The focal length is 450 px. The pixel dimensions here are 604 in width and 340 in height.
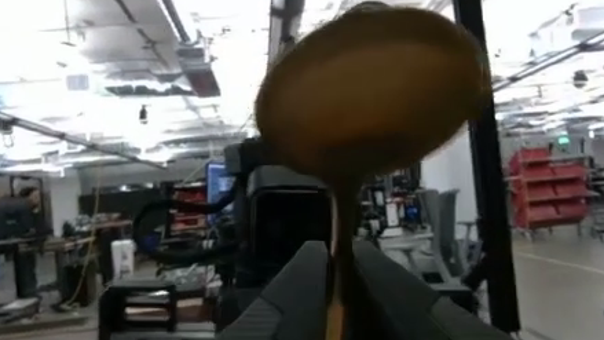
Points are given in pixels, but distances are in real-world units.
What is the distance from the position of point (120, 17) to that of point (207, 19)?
80.1 cm

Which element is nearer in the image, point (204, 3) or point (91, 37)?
point (204, 3)

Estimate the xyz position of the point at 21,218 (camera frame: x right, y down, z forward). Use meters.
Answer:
(-3.261, 0.559, 5.102)

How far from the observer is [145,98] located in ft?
17.606

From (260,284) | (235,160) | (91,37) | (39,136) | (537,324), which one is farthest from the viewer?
(39,136)

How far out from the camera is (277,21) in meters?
4.199

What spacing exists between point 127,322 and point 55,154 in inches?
236.58

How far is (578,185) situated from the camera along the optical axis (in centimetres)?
535.1

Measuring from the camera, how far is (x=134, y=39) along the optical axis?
14.877ft

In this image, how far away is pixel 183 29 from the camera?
4429 mm

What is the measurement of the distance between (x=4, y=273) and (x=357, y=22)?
20.609ft

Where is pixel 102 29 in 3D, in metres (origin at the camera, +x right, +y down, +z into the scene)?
(-1.935, -1.359, 4.330)

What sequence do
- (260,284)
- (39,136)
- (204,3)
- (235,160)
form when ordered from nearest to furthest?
(260,284) < (235,160) < (204,3) < (39,136)

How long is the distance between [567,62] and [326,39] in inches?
240.48

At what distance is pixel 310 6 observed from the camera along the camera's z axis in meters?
4.003

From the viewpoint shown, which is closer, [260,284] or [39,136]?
[260,284]

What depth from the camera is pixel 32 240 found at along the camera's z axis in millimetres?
5114

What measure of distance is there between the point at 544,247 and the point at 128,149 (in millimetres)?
5044

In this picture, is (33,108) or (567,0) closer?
(567,0)

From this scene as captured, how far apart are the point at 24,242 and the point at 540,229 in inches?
242.13

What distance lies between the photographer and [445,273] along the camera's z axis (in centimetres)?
297.8

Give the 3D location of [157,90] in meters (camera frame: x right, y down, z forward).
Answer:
(-1.720, -0.947, 5.318)

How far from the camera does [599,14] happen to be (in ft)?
15.005
